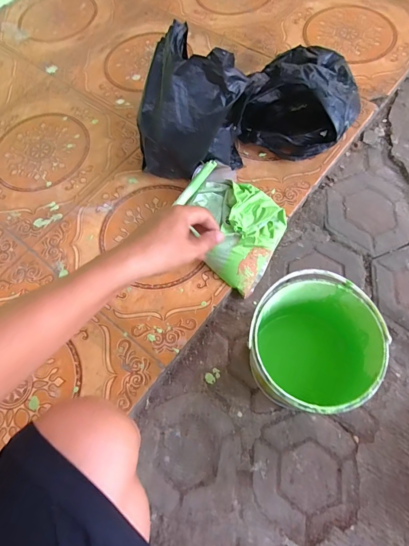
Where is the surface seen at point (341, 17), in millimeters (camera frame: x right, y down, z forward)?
(390, -724, 963)

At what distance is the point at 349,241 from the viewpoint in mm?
711

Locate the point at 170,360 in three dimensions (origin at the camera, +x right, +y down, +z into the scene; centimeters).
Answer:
(-6.2, 16.0, 62.4)

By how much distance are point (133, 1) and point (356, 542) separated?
145.1cm

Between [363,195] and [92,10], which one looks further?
[92,10]

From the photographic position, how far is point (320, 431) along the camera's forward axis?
58.5 cm

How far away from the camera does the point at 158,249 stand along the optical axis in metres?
0.355

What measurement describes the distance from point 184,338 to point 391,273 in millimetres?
436

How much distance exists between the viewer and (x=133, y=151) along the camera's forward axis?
2.656 feet

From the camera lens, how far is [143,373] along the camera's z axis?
2.018ft

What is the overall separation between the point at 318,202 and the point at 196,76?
36.0cm

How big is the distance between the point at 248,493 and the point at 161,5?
4.278 feet

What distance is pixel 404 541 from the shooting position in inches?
20.43

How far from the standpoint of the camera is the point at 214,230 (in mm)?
433

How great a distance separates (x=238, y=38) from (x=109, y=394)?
3.192 feet

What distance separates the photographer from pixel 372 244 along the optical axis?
2.324 ft

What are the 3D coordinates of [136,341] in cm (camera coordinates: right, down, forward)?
(-12.8, 12.8, 63.8)

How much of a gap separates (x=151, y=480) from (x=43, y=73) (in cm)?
104.5

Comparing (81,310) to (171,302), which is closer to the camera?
(81,310)

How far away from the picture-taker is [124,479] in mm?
289

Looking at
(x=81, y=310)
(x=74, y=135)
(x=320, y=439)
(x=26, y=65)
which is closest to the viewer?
(x=81, y=310)

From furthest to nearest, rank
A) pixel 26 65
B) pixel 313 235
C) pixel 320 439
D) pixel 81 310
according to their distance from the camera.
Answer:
pixel 26 65 → pixel 313 235 → pixel 320 439 → pixel 81 310

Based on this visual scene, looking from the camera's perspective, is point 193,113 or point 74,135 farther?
point 74,135
